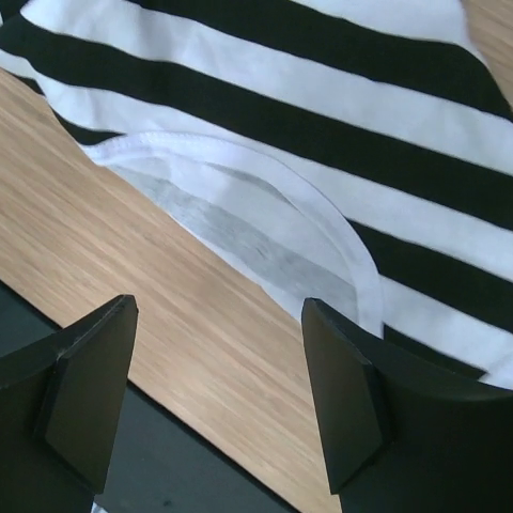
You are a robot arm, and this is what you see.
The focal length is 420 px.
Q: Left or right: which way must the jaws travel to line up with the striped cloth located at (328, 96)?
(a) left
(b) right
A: b
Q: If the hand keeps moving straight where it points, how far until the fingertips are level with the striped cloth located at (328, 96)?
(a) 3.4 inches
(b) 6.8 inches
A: a
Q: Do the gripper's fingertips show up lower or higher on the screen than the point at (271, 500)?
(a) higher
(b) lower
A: a
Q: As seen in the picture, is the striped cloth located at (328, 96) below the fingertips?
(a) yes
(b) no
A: b
